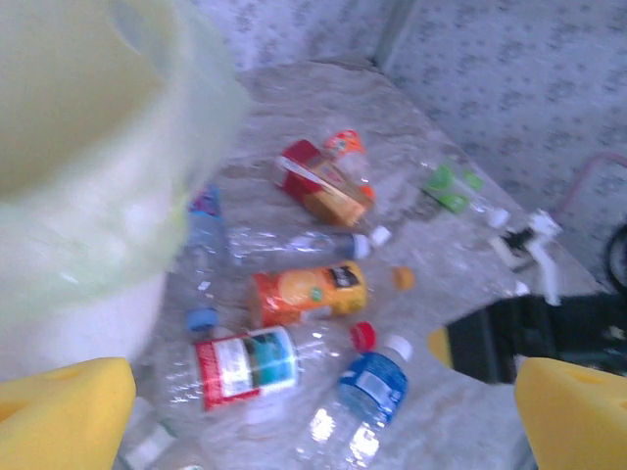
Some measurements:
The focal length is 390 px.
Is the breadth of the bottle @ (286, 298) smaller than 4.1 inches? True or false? True.
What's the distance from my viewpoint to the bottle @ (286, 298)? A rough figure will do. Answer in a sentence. The depth is 16 inches.
